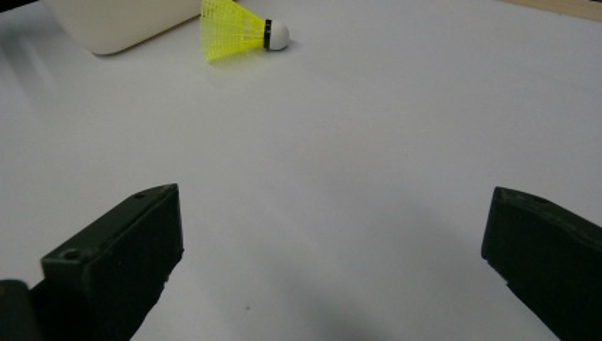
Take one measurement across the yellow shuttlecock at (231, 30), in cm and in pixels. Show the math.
Actual span ≈ 8.2 cm
Endpoints: (200, 30), (287, 30)
Span in the image = 287 - 200 = 87 px
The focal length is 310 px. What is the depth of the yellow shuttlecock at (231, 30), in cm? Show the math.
Distance = focal length × actual span / span in the image = 310 × 8.2 / 87 = 29.2 cm
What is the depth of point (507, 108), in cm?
21.6
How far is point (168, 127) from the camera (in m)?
0.25
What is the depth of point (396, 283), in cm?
15.0
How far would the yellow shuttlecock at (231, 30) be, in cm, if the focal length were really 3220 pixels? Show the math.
Distance = focal length × actual span / span in the image = 3220 × 8.2 / 87 = 303.5 cm
